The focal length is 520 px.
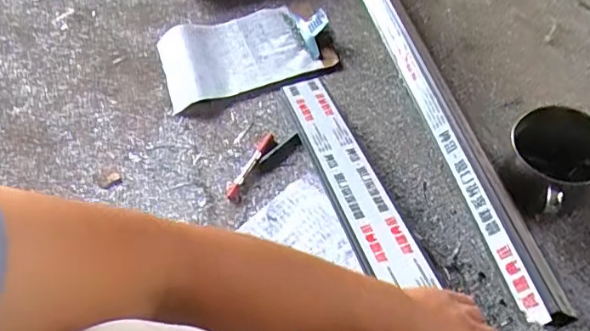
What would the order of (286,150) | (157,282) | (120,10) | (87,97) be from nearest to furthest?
1. (157,282)
2. (286,150)
3. (87,97)
4. (120,10)

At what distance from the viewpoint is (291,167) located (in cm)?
84.1

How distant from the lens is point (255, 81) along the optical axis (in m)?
0.981

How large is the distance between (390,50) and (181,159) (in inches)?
16.42

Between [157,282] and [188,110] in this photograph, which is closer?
[157,282]

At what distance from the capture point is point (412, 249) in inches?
25.51

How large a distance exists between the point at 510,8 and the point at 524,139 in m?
0.380

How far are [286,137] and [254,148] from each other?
0.056 metres

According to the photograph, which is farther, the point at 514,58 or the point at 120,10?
the point at 120,10

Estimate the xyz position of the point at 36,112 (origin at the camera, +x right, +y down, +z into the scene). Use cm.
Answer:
(-47.6, -9.8, 96.1)

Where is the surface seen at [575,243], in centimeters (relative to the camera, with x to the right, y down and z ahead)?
(38.9, 10.8, 72.6)

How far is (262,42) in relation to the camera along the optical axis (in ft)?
3.454

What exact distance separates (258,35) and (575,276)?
2.298 ft

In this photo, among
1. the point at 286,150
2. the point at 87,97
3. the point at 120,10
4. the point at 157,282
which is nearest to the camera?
the point at 157,282

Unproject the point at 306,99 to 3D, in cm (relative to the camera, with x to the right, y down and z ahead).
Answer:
(2.0, -11.4, 90.3)

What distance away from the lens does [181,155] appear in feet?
2.861

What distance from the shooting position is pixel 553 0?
1019mm

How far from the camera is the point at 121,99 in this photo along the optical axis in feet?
3.167

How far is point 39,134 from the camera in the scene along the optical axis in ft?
2.993

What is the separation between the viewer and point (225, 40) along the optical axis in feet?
3.408

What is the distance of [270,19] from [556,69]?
541 millimetres

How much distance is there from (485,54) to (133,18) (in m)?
0.780

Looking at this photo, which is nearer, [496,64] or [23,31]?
[496,64]
